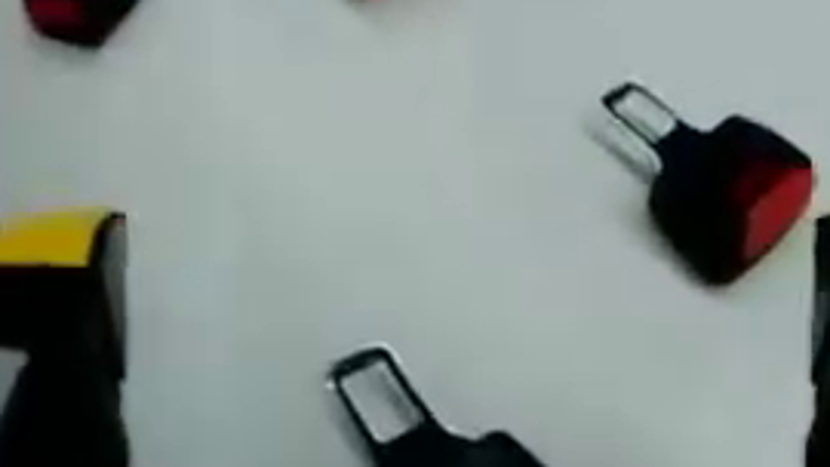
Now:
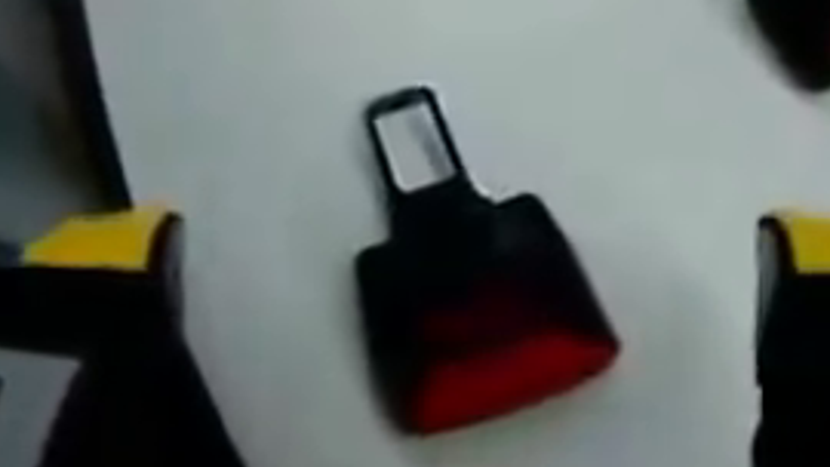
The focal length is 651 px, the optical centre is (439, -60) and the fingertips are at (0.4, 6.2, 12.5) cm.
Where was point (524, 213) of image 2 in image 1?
[498, 446]
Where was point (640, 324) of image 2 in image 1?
out of view
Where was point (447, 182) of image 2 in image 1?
[418, 428]
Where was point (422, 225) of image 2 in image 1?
out of view
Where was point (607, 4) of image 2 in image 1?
[523, 239]
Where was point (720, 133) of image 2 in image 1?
[644, 339]
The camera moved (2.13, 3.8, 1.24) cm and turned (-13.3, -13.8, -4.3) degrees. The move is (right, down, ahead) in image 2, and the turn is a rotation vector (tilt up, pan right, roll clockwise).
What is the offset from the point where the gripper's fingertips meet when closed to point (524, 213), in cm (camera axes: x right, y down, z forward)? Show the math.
Match in image 1: (498, 446)
Lens distortion: large, but it mostly cancels out here
Corrected for the turn = (498, 446) rotated by (13.3, 13.8, 4.3) degrees = (613, 260)
Disparity in x = 613 - 524 = 89 px
Pixels from centre = 613 - 439 = 174 px
Depth = (focal length * move right - pixels from centre * move ahead) / disparity = (651 * 2.13 - 174 * 1.24) / 89 = (1386.63 - 215.76) / 89 = 1170.87 / 89 = 13.2 cm
Right of the camera ~ 1.8 cm
Down from the camera ~ 5.9 cm
From the fingertips = (right, down, depth) - fingertips = (1.8, 5.9, 13.2) - (0.4, 6.2, 12.5) = (1.4, -0.3, 0.7) cm
Would the fingertips close on that exact spot? maybe
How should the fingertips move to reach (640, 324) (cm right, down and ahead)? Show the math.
Match in image 1: out of view, so can't triangulate
Depth by eye ~ 13.5 cm
Right of the camera ~ 5.0 cm
Down from the camera ~ 9.5 cm
From the fingertips = (right, down, depth) - fingertips = (5.0, 9.5, 13.5) - (0.4, 6.2, 12.5) = (4.6, 3.3, 1.0) cm
Would the fingertips close on that exact spot? no
